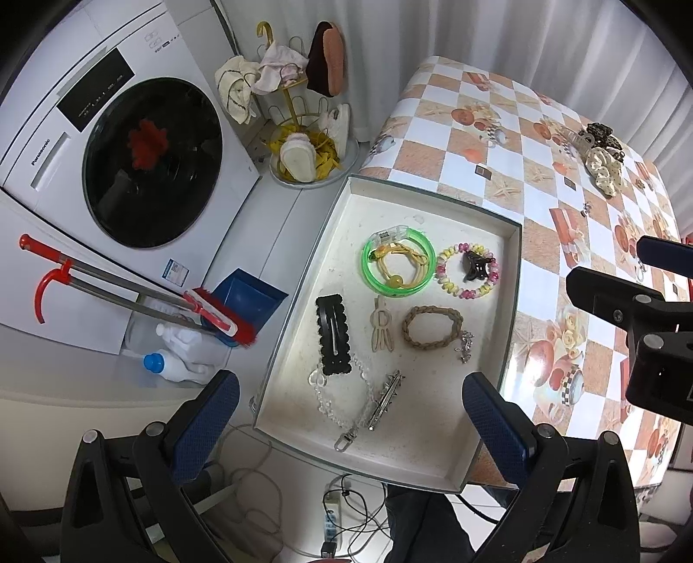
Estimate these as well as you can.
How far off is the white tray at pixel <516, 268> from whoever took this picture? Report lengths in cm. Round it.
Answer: Somewhere near 24 cm.
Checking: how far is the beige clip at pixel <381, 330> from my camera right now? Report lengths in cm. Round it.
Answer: About 26 cm.
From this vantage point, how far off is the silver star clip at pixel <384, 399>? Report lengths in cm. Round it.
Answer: I'd say 24 cm.
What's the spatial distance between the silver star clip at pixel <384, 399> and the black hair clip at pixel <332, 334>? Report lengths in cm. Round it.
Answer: I get 8 cm.
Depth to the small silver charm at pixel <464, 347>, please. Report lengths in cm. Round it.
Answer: 25 cm or so.
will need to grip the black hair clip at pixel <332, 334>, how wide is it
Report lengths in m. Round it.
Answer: Around 0.03 m, I'd say.
